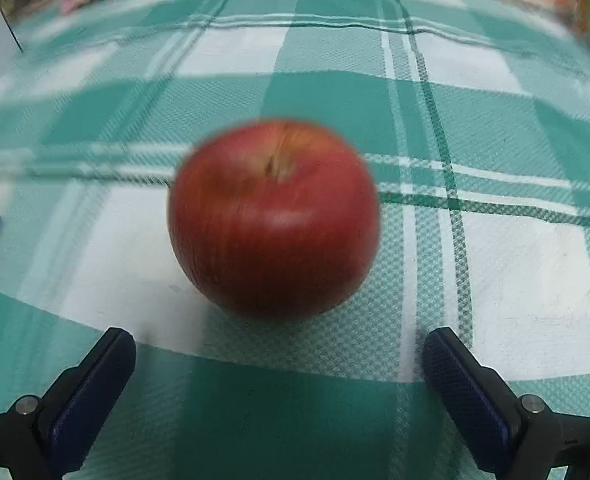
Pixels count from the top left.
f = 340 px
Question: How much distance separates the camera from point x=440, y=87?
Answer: about 7.5 inches

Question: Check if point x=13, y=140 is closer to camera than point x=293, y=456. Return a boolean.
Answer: false

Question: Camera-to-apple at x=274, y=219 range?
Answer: about 3.2 inches

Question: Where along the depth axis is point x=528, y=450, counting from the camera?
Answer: about 1.9 inches

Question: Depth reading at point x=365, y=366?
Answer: about 4.5 inches

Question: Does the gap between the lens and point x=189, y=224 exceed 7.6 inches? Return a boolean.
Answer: false

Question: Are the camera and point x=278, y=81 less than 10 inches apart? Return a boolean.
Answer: true

